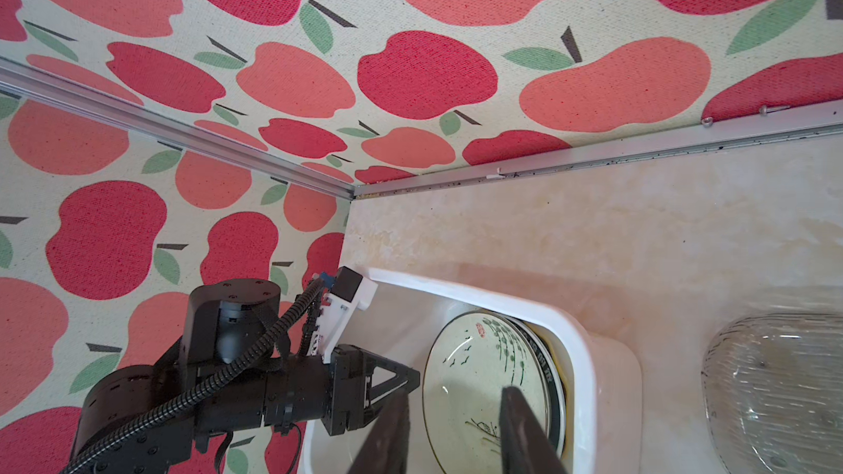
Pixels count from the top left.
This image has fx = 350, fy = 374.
Compute the distance from the fingertips to the plate at (484, 357). [m] Answer in a sentence.
Answer:
Distance is 0.343 m.
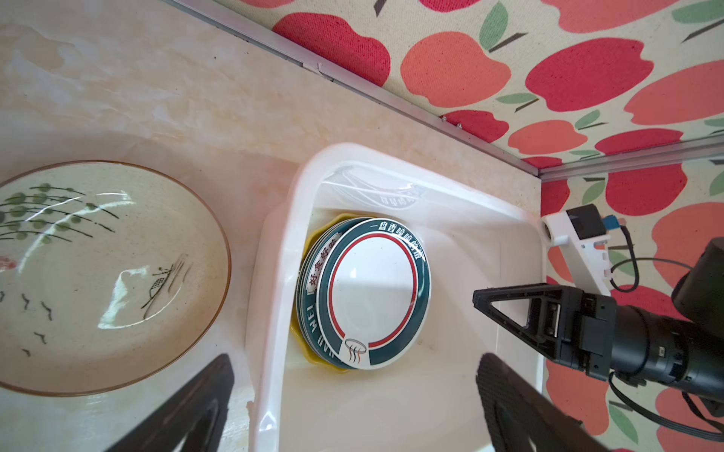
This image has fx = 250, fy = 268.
Compute the distance from the fingertips to the cream plant-print plate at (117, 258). [m] Answer in a sentence.
Answer:
Distance is 0.258 m.
